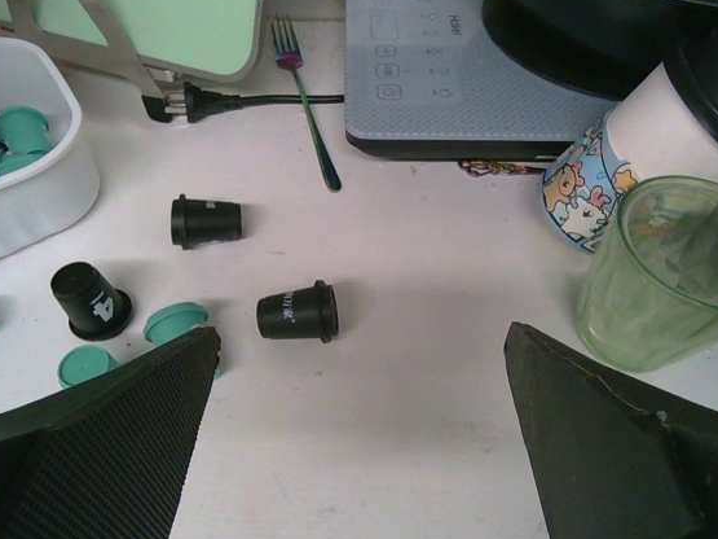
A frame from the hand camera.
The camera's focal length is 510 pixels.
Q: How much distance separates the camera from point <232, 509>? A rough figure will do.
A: It's 25 cm away.
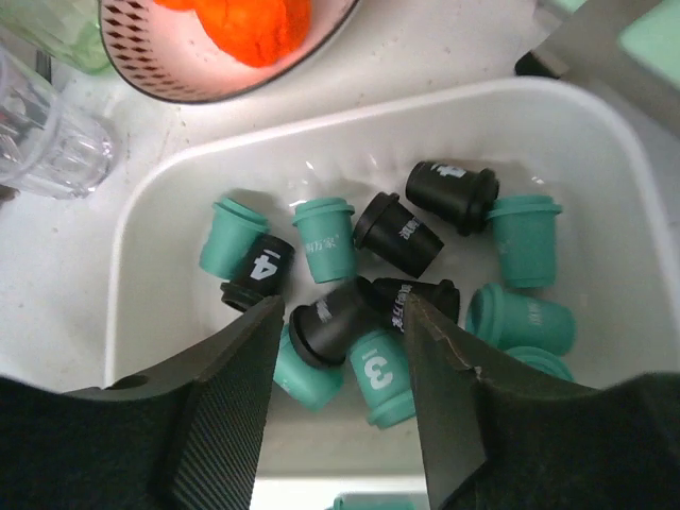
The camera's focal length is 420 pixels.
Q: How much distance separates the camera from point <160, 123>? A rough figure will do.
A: It's 31 cm away.
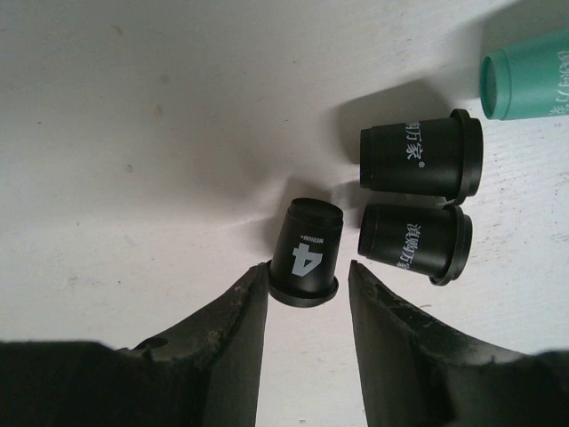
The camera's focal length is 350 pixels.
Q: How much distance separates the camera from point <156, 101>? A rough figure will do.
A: It's 15 cm away.
